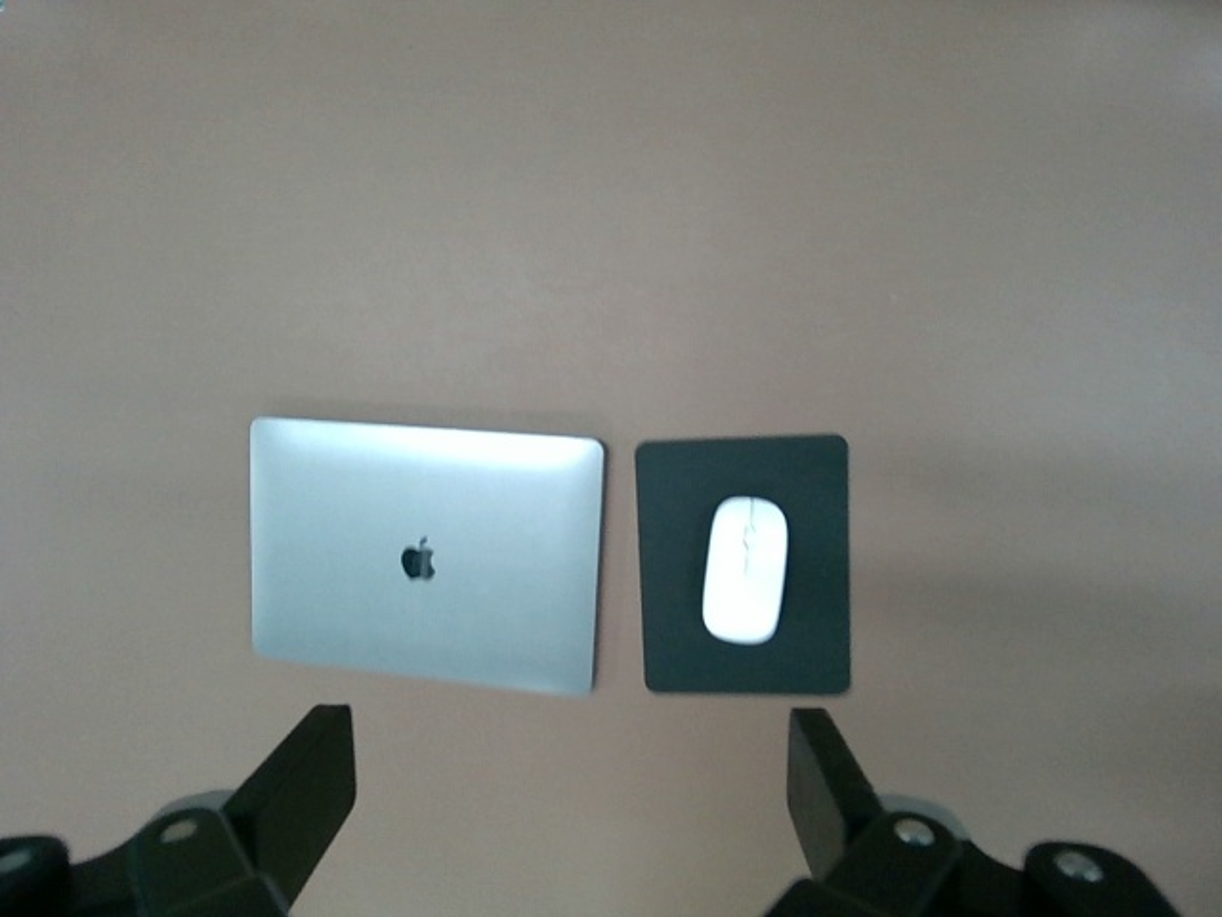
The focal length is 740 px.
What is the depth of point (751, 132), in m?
0.55
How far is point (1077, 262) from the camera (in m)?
0.53
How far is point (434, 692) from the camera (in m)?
0.64
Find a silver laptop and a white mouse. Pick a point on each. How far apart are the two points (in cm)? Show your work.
Silver laptop: at (426, 553), depth ≈ 61.6 cm
White mouse: at (749, 539), depth ≈ 56.7 cm
Offset across the image ≈ 26.0 cm
Depth offset = 61.6 - 56.7 = 4.9 cm
Distance = √(offset across the image² + depth offset²) = √(26.0² + 4.9²) = 26.5 cm
